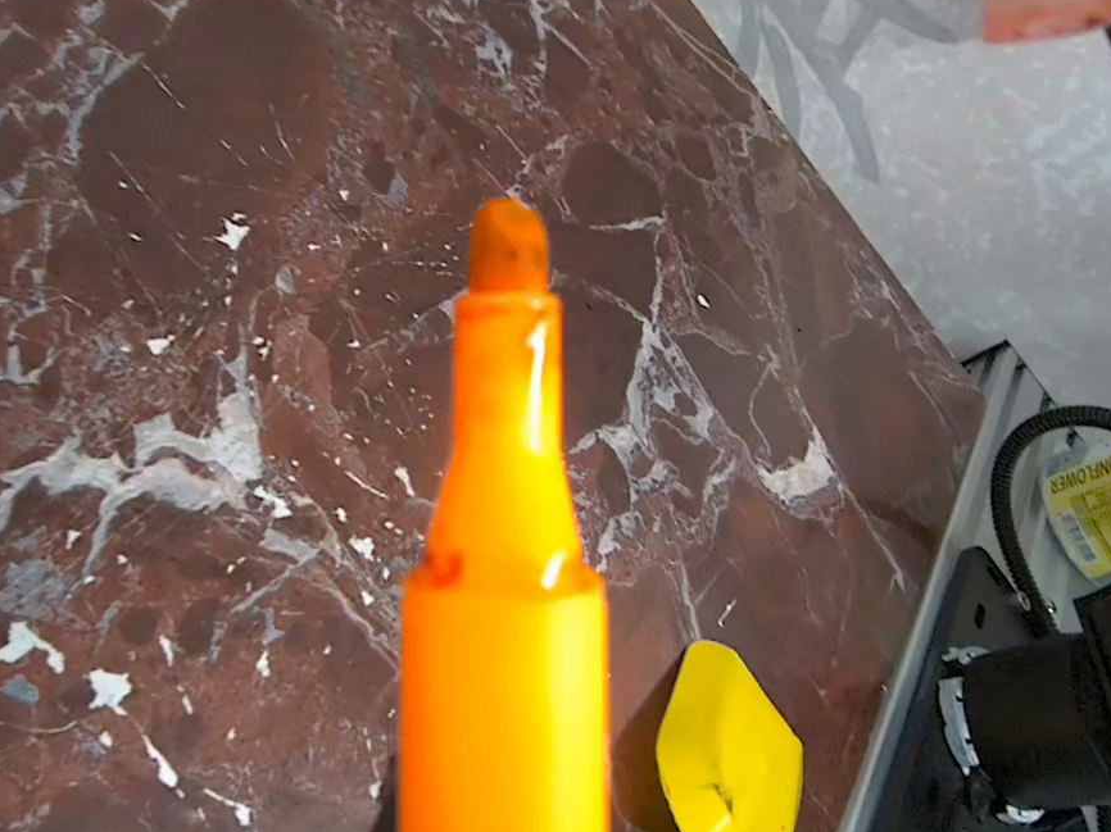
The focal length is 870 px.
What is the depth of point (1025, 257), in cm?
60.7
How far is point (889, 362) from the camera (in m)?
0.527
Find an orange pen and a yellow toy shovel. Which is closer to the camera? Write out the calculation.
Orange pen: pixel (506, 805), depth ≈ 5.8 cm
Yellow toy shovel: pixel (729, 751), depth ≈ 29.7 cm
Compare the depths: 5.8 < 29.7
Answer: orange pen
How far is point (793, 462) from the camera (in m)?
0.427
